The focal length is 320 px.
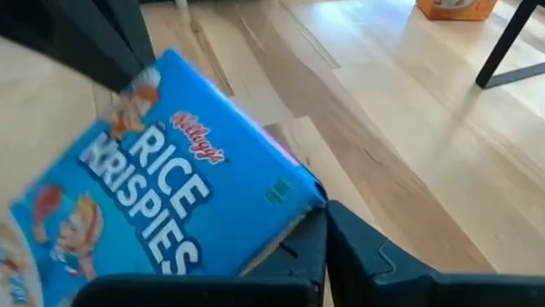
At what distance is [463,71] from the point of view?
0.956ft

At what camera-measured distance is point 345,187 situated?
0.662 feet

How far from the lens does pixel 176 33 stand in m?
0.330

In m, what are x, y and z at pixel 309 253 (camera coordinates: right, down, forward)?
(0.008, 0.021, 0.067)

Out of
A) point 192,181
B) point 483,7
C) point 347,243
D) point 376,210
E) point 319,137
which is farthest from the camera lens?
point 483,7

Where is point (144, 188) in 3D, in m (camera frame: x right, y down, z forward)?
(-0.042, 0.012, 0.108)

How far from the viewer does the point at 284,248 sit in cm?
7.0

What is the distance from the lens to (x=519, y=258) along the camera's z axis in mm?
169

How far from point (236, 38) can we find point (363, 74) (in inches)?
5.16

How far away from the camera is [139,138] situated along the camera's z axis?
11.5 centimetres

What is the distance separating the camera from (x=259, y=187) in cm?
9.6

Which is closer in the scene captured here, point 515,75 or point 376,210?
point 376,210

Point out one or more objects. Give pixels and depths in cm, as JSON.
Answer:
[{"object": "shelf leg", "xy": [508, 39], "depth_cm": 24.7}]

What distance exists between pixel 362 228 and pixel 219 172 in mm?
46

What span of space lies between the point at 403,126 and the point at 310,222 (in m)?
0.184

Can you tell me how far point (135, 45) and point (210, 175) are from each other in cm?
6.0

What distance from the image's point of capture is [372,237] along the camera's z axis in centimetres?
7.4

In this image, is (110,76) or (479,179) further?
(479,179)
